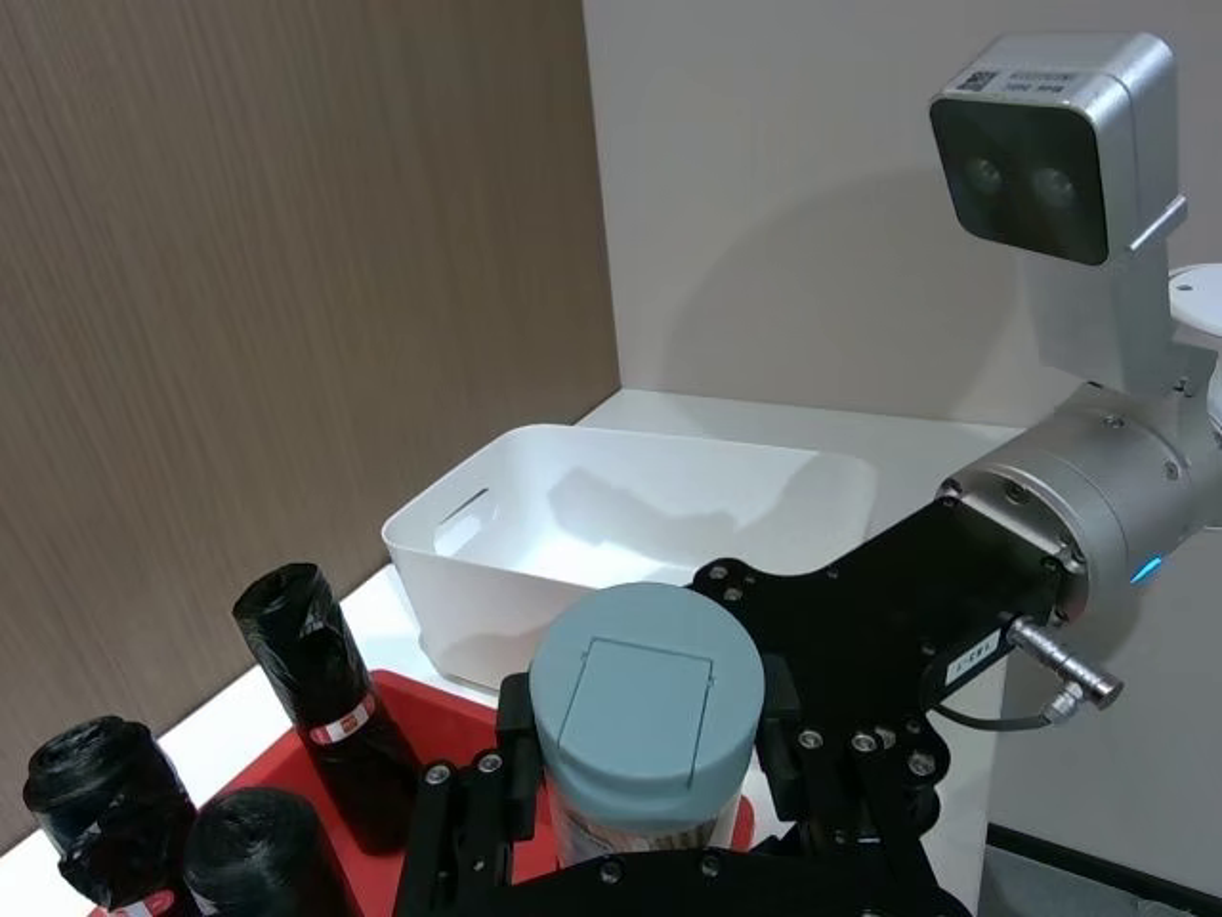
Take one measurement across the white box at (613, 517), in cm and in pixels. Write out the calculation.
Real size: about 29.6 cm
Endpoints: (407, 594), (799, 449)
Size in the image = sqrt((799 - 407)^2 + (594 - 449)^2) = 418 px
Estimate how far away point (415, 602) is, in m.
0.50
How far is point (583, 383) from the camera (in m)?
0.92
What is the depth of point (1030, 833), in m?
0.98
